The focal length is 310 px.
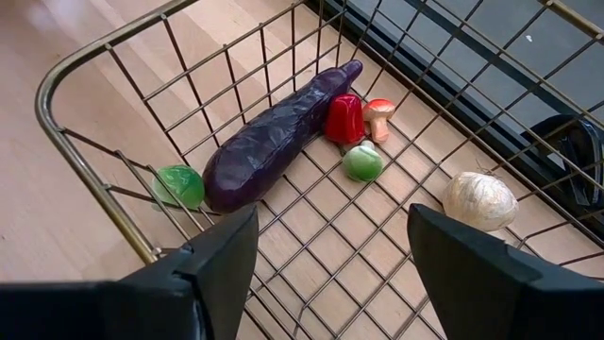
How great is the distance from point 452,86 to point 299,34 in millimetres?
151

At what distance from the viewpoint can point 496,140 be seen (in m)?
0.265

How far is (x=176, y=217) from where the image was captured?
218 millimetres

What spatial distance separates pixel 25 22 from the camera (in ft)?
0.877

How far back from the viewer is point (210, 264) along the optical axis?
0.068m

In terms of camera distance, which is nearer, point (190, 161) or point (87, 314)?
point (87, 314)

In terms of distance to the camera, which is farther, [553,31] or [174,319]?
[553,31]

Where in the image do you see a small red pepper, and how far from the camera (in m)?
[344, 119], 0.241 m

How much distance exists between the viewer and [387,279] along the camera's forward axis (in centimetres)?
22.5

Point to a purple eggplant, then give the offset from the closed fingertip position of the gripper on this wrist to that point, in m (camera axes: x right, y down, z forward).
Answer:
(274, 142), offset (-0.030, -0.038, 0.103)

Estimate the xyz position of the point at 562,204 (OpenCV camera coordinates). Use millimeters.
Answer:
(219, 29, 256)

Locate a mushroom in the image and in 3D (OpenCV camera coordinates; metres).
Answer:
[378,115], at (0.064, -0.046, 0.257)

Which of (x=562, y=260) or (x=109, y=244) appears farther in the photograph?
(x=562, y=260)

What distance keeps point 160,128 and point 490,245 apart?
235 mm

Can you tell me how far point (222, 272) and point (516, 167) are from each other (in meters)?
0.284

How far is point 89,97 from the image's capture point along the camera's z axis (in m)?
0.246

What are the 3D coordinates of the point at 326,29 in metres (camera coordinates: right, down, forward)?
(0.023, -0.139, 0.303)

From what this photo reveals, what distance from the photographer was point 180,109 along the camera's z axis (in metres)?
0.252

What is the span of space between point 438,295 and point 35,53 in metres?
0.340

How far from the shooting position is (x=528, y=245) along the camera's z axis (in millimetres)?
248
